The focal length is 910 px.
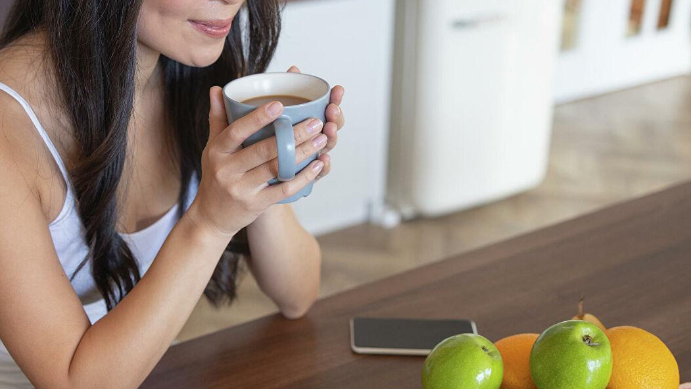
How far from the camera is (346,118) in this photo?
2.93 m

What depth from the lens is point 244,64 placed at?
133 centimetres

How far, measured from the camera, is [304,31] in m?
2.66

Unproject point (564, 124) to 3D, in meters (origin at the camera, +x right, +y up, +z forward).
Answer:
(0.98, 0.31, 4.16)

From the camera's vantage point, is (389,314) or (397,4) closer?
(389,314)

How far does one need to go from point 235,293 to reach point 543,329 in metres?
0.46

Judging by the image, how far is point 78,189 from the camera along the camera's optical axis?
1.13m

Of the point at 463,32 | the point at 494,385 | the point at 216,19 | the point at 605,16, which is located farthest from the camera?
the point at 605,16

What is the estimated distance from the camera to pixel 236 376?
1.07m

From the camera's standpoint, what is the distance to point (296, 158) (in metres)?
0.88

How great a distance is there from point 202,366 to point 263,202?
27cm

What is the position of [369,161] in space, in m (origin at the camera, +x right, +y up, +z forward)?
(0.08, 0.11, 3.04)

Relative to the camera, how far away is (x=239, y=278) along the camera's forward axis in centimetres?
142

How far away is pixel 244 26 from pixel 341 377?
578 mm

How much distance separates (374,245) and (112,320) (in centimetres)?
208

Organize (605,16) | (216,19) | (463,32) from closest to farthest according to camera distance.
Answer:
(216,19) → (463,32) → (605,16)

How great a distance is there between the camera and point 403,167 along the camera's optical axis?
318 centimetres

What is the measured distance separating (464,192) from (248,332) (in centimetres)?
215

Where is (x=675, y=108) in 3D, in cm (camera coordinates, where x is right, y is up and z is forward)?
(154, 40, 439)

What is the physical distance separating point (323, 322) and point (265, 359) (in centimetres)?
12

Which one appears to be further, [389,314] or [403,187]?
[403,187]

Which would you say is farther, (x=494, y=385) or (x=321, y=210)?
(x=321, y=210)

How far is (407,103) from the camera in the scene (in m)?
3.09
